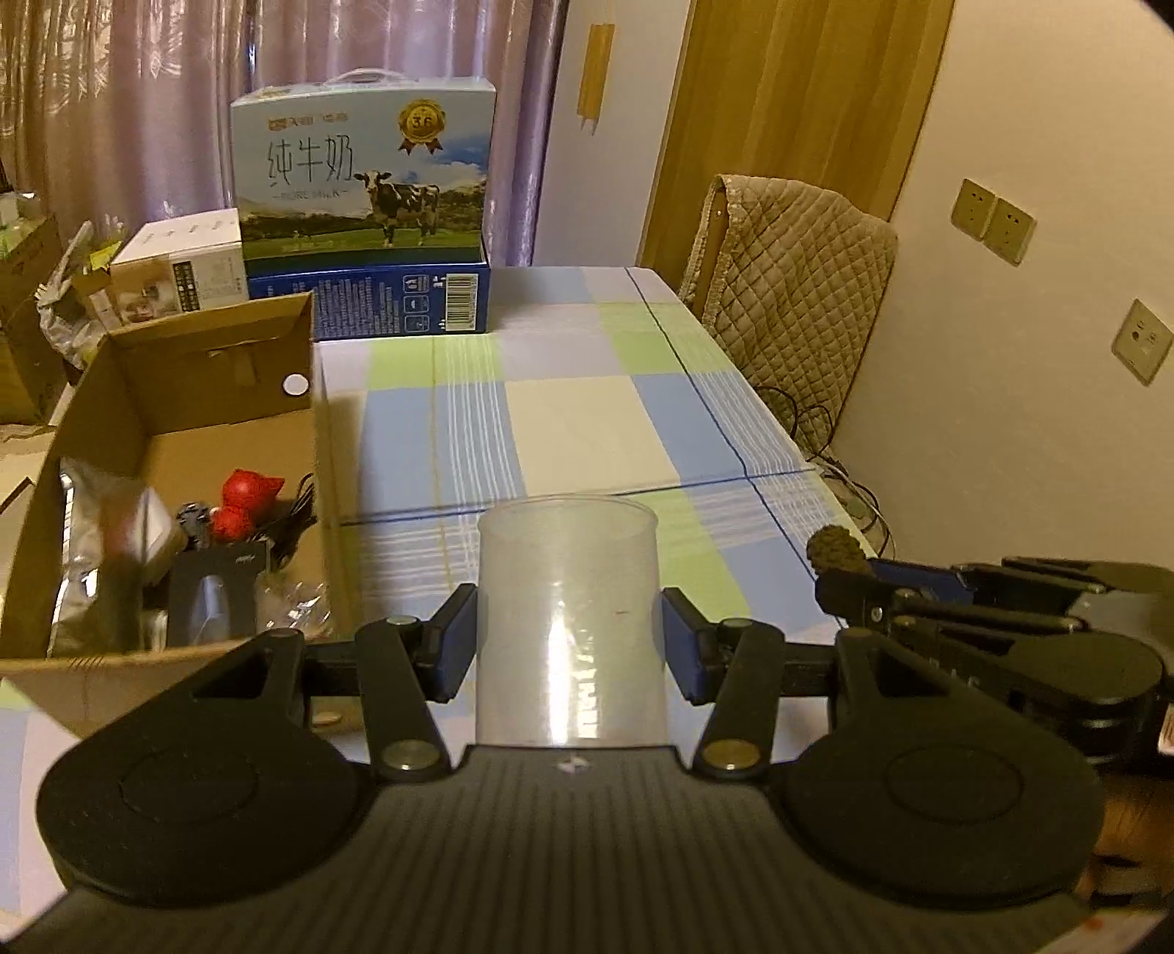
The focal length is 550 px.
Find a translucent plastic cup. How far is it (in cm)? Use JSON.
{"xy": [569, 617], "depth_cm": 12.1}
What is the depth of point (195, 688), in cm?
6.4
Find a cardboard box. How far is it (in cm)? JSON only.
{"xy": [184, 412], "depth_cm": 42.6}
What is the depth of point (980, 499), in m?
0.754
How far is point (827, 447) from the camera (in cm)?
111.7
